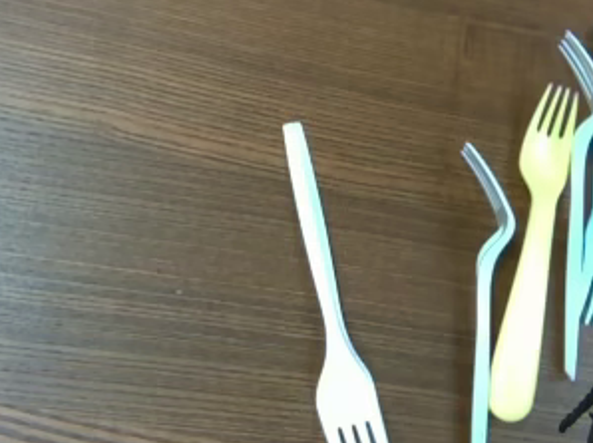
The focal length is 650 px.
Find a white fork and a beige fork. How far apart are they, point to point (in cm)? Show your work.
White fork: at (349, 408), depth ≈ 27.8 cm
Beige fork: at (548, 140), depth ≈ 31.6 cm
Offset in the image plane ≈ 15.6 cm
Depth offset = 31.6 − 27.8 = 3.8 cm
Total distance = √(offset in the image plane² + depth offset²) = √(15.6² + 3.8²) = 16.1 cm
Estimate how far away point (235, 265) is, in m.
0.29
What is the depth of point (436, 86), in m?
0.32
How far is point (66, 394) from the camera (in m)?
0.27
